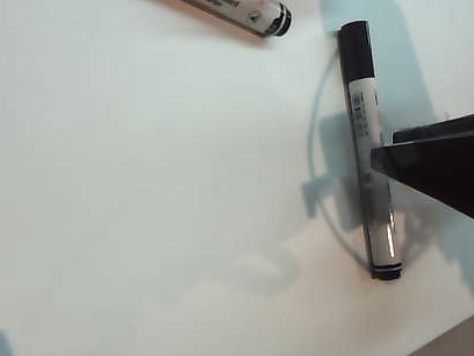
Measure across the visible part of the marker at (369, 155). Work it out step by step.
Actual size ≈ 14.4 cm
Edges: (351, 22), (387, 280)
Size in the image = √((387 − 351)² + (280 − 22)²) = 260 px
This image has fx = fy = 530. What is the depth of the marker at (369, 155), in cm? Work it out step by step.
Depth = focal length × actual size / size in the image = 530 × 14.4 / 260 = 29.4 cm
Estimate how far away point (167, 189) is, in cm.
21.0
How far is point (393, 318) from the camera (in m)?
0.315
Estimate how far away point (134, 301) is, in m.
0.197
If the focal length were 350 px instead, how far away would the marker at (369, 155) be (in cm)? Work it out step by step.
Depth = focal length × actual size / size in the image = 350 × 14.4 / 260 = 19.4 cm
